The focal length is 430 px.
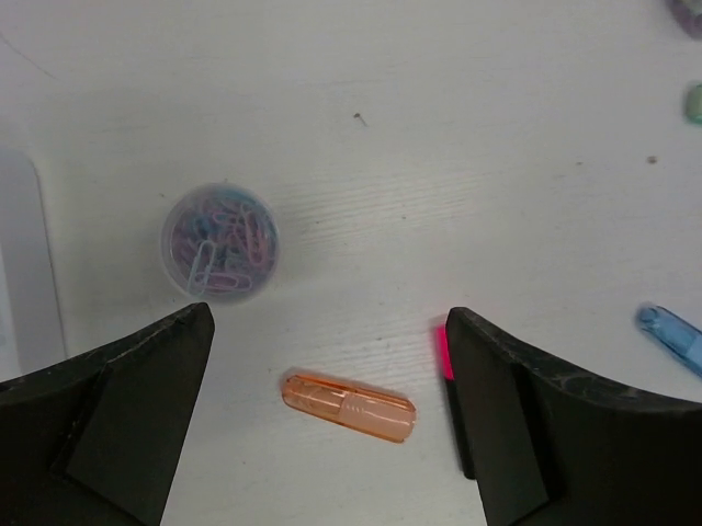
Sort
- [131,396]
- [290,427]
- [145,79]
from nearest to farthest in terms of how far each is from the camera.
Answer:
[131,396] < [145,79] < [290,427]

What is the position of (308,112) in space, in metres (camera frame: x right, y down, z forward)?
(-0.020, -0.093, 0.259)

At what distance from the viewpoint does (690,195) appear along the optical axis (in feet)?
0.98

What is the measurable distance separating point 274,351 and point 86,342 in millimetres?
110

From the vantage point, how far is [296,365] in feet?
0.88

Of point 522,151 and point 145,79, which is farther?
point 522,151

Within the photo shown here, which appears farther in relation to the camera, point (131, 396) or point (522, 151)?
point (522, 151)

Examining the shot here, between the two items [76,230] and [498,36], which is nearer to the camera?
[76,230]

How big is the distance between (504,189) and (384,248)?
0.290 ft

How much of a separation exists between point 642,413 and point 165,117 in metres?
0.26

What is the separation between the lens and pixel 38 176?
0.789 feet

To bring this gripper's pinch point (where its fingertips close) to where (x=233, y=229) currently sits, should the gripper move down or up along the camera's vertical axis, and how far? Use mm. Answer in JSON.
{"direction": "up", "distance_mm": 35}

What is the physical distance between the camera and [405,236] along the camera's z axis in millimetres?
273

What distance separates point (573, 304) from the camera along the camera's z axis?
0.959ft

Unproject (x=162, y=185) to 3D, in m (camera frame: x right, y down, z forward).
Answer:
(-0.105, -0.048, 0.250)

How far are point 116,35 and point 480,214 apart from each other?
24.1 centimetres

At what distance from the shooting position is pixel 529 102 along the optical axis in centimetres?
27.8

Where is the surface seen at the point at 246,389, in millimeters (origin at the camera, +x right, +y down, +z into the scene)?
(-60, 76, 265)

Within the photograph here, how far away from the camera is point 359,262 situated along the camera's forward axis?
10.61 inches

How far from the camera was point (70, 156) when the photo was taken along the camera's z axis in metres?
0.24

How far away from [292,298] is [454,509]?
183 mm

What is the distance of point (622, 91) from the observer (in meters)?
0.29

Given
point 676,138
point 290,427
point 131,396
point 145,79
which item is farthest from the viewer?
point 676,138

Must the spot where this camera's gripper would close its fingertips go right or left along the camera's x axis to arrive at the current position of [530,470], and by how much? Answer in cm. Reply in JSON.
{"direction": "right", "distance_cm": 4.2}

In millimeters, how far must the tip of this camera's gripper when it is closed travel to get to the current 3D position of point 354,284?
122

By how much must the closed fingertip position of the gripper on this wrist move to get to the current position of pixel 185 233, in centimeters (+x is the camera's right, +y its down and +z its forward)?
(-6.9, -3.3, 5.4)

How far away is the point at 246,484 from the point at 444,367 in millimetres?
146
